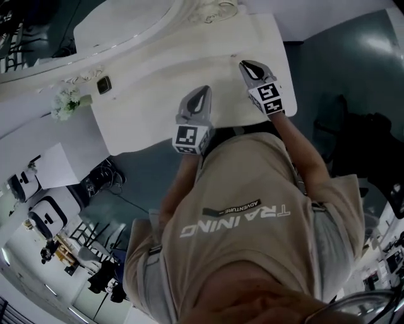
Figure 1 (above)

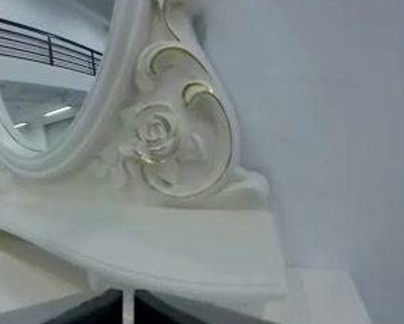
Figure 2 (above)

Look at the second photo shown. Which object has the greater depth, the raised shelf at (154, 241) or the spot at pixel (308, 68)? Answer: spot at pixel (308, 68)
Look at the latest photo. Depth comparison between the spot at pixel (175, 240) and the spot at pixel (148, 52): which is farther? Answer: spot at pixel (148, 52)
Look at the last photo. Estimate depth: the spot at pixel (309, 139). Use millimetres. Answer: 264
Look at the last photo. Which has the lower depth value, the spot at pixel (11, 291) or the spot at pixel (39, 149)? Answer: spot at pixel (11, 291)
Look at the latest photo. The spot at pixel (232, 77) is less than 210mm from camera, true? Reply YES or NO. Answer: NO
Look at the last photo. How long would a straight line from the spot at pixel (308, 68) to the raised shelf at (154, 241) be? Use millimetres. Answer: 262
